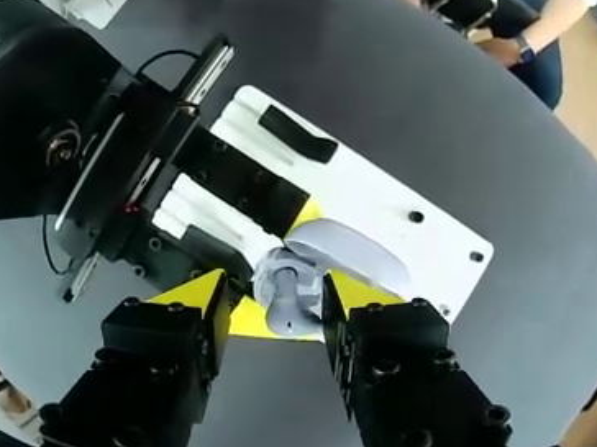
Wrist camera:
Operator: How long would a straight line from the surface at (292,187) to the earbud case at (304,262) be? No need to be exact.
Robot: They're about 3 centimeters apart.
Operator: Estimate the camera's range to the earbud case at (304,262). No need to be exact.
Robot: The depth is 12 centimeters.
Operator: If I'm looking through this camera, how far away is the surface at (218,172)? No need to be exact.
Robot: Its depth is about 13 centimeters.
Operator: Is the surface at (420,27) at less than 70 centimeters from the camera?
Robot: yep
Operator: How far does the surface at (246,103) lie from the point of view of this shot? No need to be exact.
Robot: I'd estimate 30 centimeters.
Operator: The surface at (458,30) is less than 170 centimeters from camera, true?
Robot: yep
